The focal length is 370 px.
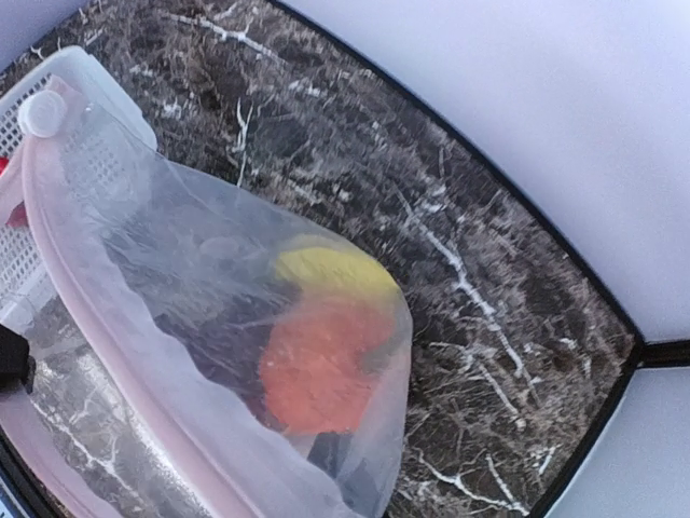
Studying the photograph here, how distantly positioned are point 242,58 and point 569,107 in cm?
43.0

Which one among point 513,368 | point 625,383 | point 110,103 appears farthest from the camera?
point 625,383

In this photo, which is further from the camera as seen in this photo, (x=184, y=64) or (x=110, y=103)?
(x=184, y=64)

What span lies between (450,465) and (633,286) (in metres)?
0.350

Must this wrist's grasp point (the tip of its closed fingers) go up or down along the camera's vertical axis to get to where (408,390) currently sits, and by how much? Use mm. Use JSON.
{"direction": "down", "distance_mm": 88}

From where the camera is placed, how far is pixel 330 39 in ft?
1.600

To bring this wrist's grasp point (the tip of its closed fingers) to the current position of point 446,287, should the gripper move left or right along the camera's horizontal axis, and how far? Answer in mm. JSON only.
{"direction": "right", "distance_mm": 128}

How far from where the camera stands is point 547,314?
0.412 meters

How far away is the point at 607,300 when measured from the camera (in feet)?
1.406

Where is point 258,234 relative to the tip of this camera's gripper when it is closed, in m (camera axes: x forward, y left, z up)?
(0.300, 0.083, 0.079)

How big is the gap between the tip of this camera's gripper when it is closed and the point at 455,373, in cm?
33.0

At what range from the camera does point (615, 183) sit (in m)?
0.337

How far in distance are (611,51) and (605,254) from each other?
0.277 metres

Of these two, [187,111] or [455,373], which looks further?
[187,111]

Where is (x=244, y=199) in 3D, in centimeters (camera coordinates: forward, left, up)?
(41.0, 10.3, 6.9)

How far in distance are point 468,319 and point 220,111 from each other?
1.312 ft

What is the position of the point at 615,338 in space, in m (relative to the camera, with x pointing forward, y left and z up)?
(0.414, -0.400, -0.112)

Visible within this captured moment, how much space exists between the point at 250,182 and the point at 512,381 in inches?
15.28

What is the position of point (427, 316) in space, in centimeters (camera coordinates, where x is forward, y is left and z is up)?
(39.8, -10.3, -6.3)

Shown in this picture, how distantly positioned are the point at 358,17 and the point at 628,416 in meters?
0.712

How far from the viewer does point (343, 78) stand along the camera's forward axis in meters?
0.468

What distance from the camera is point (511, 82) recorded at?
359mm

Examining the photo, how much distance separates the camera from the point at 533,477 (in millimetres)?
360

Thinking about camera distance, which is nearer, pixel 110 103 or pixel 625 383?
pixel 110 103

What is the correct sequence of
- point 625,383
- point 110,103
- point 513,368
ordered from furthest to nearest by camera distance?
point 625,383 → point 513,368 → point 110,103

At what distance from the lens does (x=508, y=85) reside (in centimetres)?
36.5

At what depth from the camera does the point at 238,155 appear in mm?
425
